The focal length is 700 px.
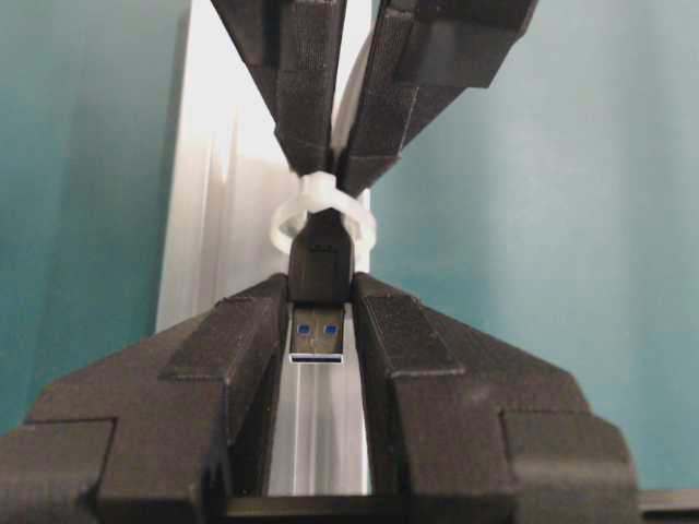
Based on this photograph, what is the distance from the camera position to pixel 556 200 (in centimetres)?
23.6

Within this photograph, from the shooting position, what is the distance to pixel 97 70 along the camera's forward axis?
0.25 metres

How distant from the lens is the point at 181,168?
0.733 ft

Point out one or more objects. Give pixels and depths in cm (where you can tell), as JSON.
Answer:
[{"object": "whitish ring", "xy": [286, 213]}, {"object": "silver rail", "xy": [220, 229], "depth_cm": 21.7}]

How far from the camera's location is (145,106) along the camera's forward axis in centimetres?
24.4

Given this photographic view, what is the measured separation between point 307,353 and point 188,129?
0.10 m

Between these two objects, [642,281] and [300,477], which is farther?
[642,281]

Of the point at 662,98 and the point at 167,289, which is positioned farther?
the point at 662,98

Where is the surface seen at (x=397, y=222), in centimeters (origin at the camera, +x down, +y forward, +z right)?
(-1.2, 23.2, 2.0)

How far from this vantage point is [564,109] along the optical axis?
0.25 meters

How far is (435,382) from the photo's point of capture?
8.7 centimetres

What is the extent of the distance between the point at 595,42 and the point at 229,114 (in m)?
0.14

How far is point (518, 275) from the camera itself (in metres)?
0.23

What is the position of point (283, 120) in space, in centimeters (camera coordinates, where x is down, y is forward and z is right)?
(-2.7, 13.7, -1.0)

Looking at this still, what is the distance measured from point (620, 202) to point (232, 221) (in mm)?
131

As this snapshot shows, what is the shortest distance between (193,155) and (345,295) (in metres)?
0.09

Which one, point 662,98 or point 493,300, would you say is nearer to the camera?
point 493,300

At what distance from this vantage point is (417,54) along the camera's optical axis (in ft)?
0.39
